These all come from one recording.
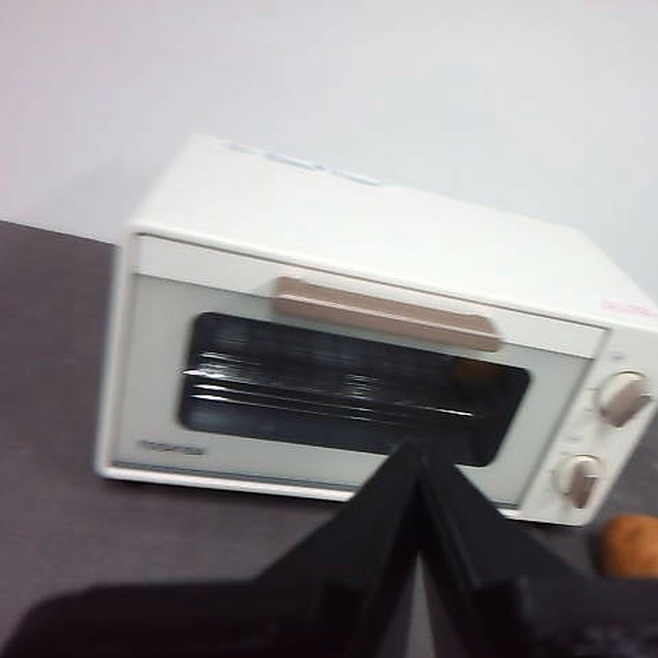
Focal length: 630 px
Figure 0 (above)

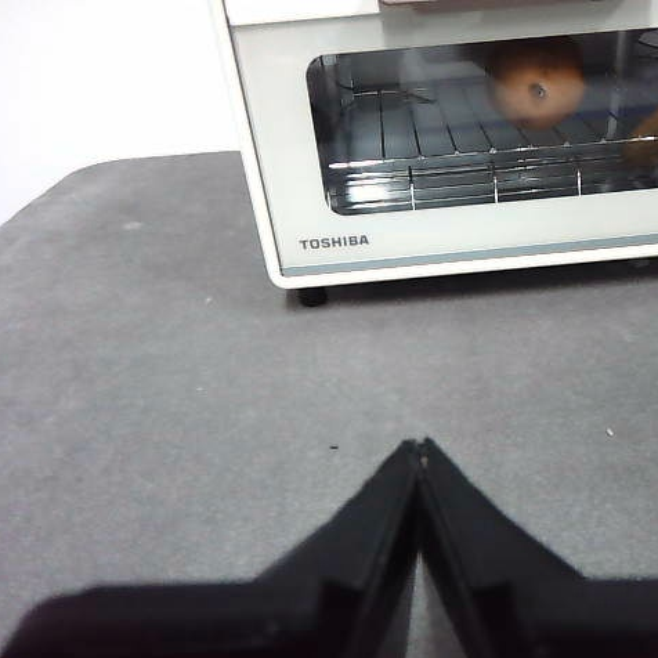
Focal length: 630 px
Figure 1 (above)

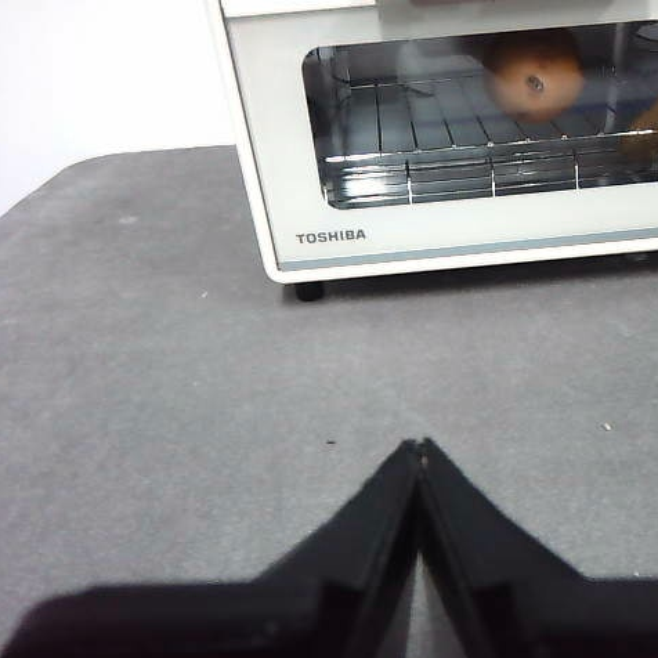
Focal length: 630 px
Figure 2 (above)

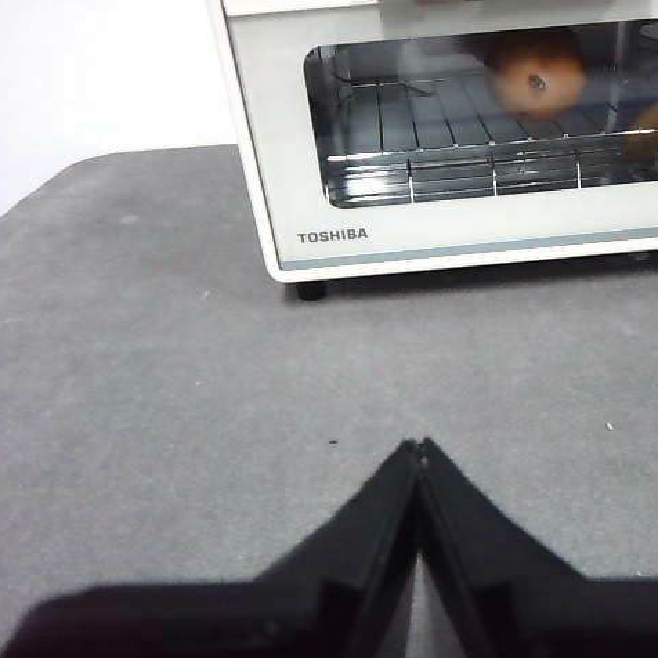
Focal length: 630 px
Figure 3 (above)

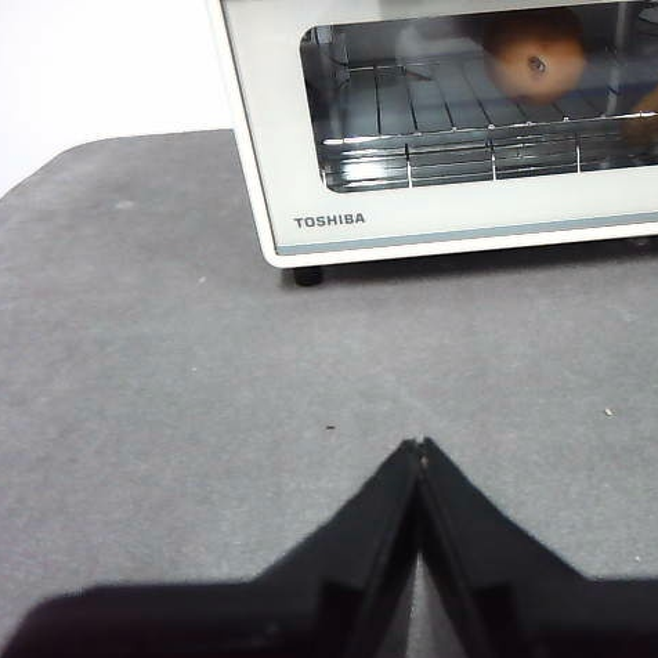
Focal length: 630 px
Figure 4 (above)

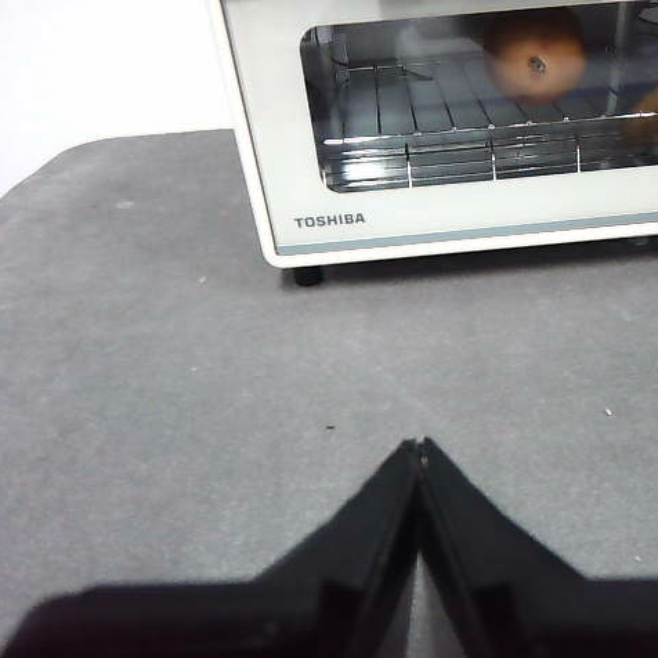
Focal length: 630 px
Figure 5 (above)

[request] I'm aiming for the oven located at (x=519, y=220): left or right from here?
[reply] Right.
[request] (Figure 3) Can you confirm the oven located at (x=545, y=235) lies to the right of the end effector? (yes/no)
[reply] Yes.
